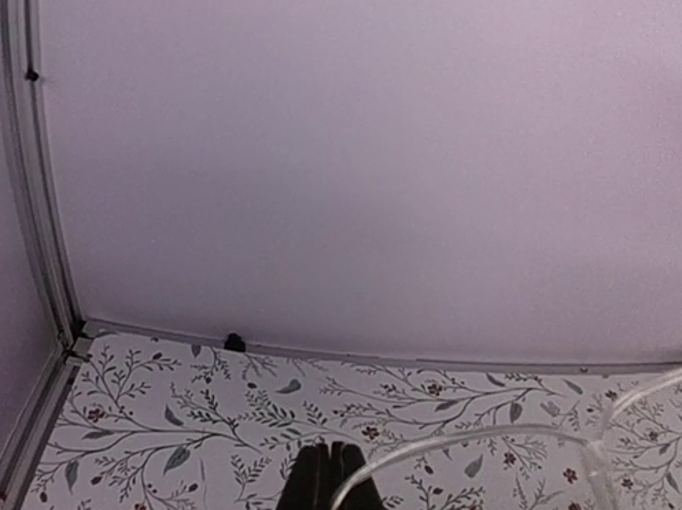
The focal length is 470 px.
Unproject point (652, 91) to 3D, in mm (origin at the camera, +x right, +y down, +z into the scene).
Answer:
(284, -143, 341)

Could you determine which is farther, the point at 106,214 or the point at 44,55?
the point at 106,214

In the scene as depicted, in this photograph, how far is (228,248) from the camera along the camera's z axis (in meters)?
0.43

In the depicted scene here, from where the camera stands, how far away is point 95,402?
1.284 feet

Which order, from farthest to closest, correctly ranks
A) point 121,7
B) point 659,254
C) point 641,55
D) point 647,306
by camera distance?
point 647,306, point 659,254, point 641,55, point 121,7

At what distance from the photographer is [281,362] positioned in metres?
0.48

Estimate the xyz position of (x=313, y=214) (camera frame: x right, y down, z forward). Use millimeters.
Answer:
(-24, -36, 413)

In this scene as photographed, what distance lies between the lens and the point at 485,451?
0.42 m

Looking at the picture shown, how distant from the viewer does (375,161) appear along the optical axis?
1.258ft

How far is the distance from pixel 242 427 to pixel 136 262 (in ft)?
0.64

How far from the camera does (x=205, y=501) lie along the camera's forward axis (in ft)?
1.12

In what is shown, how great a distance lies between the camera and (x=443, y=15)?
1.020ft

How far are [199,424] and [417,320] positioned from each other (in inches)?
9.75

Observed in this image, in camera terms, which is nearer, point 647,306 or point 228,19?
point 228,19

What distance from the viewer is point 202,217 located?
41.3 centimetres

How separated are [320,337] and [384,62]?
30.0cm

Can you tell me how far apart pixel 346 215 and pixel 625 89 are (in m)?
0.28

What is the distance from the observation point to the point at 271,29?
0.32 metres

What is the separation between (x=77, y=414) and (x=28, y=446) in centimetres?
6.0

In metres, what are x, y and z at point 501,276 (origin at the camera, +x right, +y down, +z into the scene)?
(0.165, 0.023, 0.461)

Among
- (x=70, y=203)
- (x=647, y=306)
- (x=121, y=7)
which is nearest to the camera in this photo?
(x=121, y=7)

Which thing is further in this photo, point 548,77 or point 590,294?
point 590,294

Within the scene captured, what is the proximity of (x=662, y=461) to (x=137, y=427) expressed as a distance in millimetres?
562
